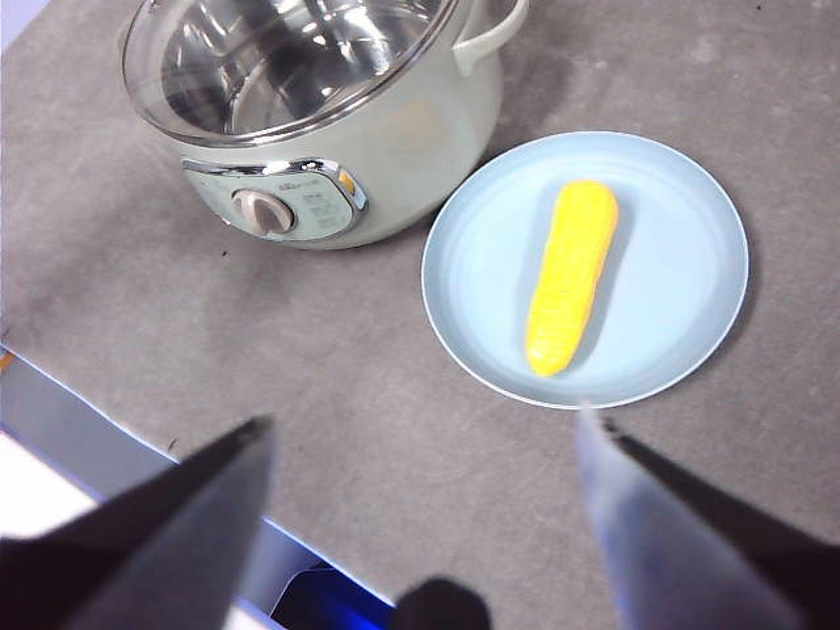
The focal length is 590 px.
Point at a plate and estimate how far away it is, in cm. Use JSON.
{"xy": [672, 288], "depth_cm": 37.2}
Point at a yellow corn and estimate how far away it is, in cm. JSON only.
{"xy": [584, 219], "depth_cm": 36.8}
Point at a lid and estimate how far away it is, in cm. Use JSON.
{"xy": [219, 72], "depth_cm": 45.2}
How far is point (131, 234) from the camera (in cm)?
52.7
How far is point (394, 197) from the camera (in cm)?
39.1
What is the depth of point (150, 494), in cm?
9.0
